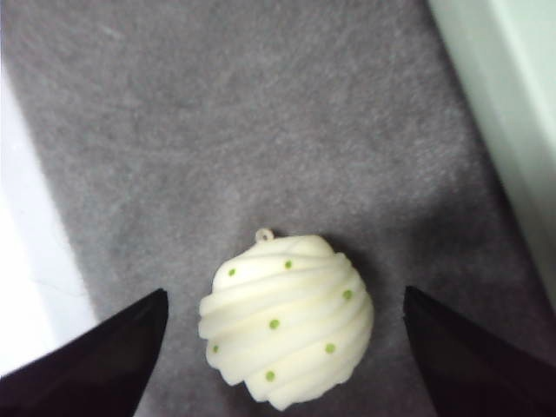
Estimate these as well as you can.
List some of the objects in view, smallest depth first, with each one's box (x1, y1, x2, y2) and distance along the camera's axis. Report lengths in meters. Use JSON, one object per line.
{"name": "pale green box", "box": [429, 0, 556, 309], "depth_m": 0.098}
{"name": "cream swirl ornament", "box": [199, 229, 374, 410], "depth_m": 0.113}

